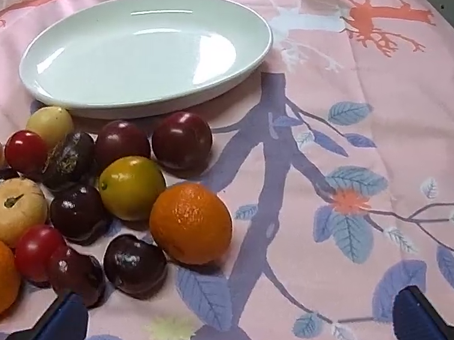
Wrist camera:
If the photo were rotated a quarter turn counterclockwise, would the dark fruit @ x=134, y=266 end up nearer the bottom or top? Answer: bottom
Would rotating the camera to the left push the white plate @ x=127, y=58 further from the centre of view? Answer: no
Cutting the print down the middle and keeping only the right piece, would you still have most of the dark fruit @ x=134, y=266? Answer: no
